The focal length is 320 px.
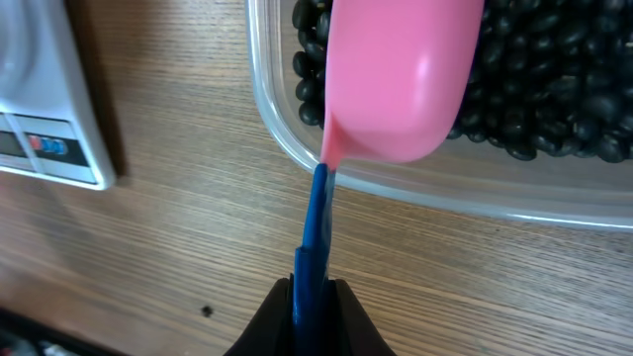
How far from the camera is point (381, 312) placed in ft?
0.772

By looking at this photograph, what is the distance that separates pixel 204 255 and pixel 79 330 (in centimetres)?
29.0

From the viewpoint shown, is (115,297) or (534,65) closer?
(534,65)

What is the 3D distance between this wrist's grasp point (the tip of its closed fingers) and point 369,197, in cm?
11.5

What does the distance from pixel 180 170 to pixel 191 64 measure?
0.081 metres

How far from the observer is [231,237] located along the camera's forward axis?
255 millimetres

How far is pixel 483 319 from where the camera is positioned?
209mm

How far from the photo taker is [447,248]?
0.649ft

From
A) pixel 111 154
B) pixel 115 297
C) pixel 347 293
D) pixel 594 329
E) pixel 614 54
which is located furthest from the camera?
pixel 115 297

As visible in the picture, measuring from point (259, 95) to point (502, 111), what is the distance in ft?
0.319

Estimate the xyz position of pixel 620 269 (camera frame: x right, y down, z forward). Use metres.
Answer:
(0.163, 0.049, 0.169)

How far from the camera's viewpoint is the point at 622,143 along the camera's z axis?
4.31 inches

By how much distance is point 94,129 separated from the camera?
0.239m

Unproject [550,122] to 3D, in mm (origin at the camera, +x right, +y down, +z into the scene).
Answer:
(89, -21, 120)

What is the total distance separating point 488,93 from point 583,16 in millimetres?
37

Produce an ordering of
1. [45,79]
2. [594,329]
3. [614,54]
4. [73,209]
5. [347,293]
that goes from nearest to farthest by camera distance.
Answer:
[347,293], [614,54], [594,329], [45,79], [73,209]

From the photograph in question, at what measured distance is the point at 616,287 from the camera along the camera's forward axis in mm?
174

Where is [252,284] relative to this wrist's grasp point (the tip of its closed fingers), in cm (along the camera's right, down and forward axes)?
(-5.1, 5.5, 17.5)

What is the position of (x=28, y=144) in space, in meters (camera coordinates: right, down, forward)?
(-0.237, -0.027, 0.264)

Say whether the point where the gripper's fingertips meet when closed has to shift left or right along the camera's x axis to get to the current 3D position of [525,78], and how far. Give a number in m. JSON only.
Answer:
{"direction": "right", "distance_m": 0.083}

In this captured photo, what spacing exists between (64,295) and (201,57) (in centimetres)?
37.3

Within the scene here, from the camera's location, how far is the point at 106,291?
35.5 centimetres

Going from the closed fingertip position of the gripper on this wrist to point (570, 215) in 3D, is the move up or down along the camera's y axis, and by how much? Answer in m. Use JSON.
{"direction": "up", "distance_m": 0.023}

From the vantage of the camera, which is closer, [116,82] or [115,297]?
[116,82]

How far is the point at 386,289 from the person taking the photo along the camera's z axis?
0.225m

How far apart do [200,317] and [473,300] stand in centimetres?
24.8

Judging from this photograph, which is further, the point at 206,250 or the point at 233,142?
the point at 206,250
